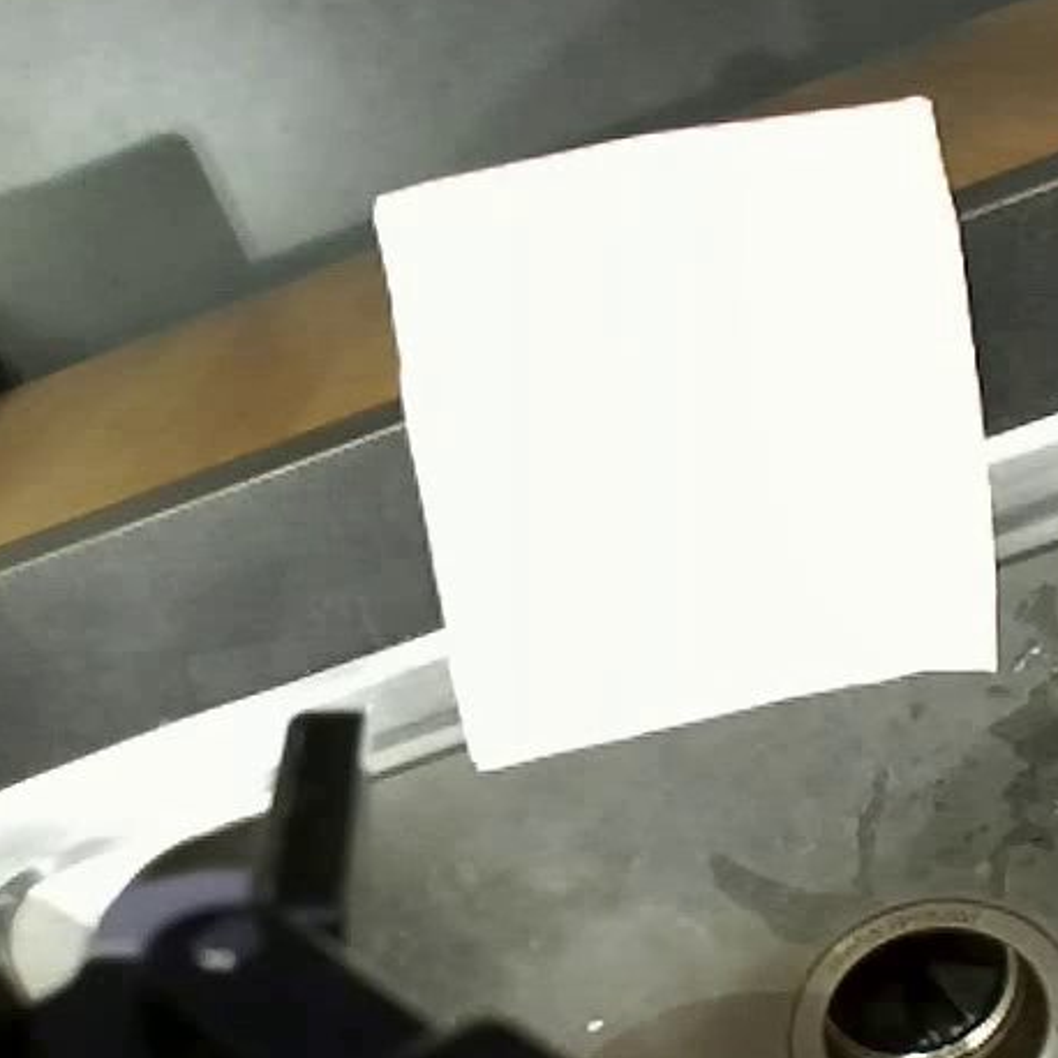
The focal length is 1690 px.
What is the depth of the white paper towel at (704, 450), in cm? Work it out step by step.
Actual size: about 15.0 cm
Opposite edges: (647, 136), (751, 704)
Size in the image = sqrt((751 - 647)^2 + (704 - 136)^2) = 577 px
Distance from the camera = focal length * actual size / size in the image = 1690 * 15.0 / 577 = 43.9 cm
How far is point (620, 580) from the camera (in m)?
0.441
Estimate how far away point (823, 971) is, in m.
0.643
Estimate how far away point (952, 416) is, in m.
0.427
